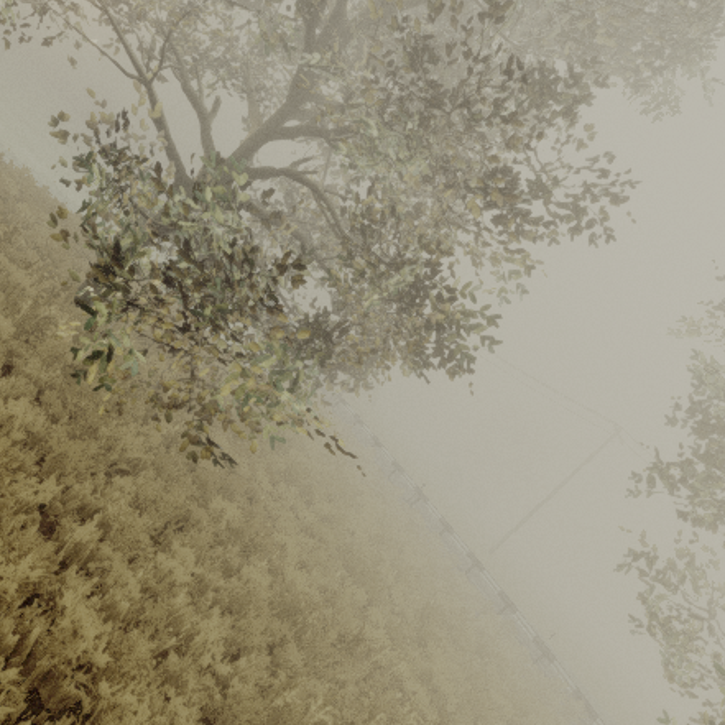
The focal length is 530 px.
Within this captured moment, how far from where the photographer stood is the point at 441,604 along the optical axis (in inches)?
592

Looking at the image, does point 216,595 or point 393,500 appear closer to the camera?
point 216,595

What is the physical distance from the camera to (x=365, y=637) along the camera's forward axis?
352 inches

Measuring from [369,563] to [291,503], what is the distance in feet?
8.30

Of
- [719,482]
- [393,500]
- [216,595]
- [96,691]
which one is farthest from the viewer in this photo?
[393,500]

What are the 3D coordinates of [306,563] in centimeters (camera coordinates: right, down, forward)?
(-109, 374, 1000)

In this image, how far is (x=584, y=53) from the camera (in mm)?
9543

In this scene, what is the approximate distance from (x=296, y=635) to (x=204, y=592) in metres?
1.55

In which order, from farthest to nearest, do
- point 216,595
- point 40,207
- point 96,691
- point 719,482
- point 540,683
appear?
point 540,683
point 40,207
point 719,482
point 216,595
point 96,691

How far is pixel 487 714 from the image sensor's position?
430 inches

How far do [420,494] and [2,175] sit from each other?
21586 millimetres

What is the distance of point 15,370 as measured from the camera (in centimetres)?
664

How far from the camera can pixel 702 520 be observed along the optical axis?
398 inches

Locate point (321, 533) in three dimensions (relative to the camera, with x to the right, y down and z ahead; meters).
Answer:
(-0.93, 3.64, 11.43)

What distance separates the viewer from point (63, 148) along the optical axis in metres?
30.8

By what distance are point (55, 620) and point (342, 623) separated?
492 cm

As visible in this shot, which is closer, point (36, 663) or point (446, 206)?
point (36, 663)

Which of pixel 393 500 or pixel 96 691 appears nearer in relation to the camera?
pixel 96 691
